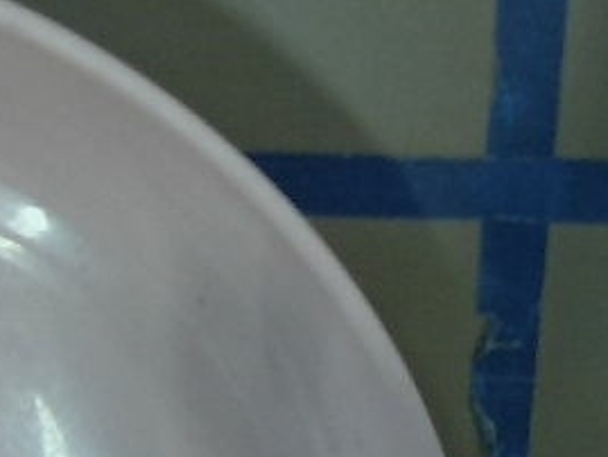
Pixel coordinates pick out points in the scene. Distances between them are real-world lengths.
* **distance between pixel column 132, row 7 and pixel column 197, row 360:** 5.4 centimeters
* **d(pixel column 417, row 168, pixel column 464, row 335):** 2.8 centimeters
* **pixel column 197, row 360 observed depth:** 16.3 centimeters
